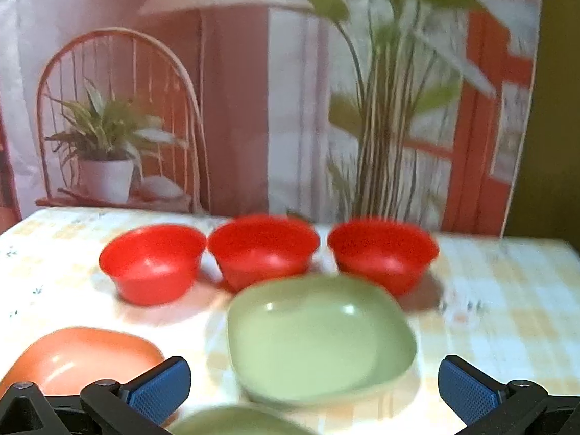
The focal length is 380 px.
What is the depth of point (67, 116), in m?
0.601
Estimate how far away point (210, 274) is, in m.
0.428
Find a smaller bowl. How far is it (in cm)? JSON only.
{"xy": [254, 249], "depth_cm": 44.5}
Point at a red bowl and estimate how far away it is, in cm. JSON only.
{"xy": [152, 263], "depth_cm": 41.3}
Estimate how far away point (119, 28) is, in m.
0.498
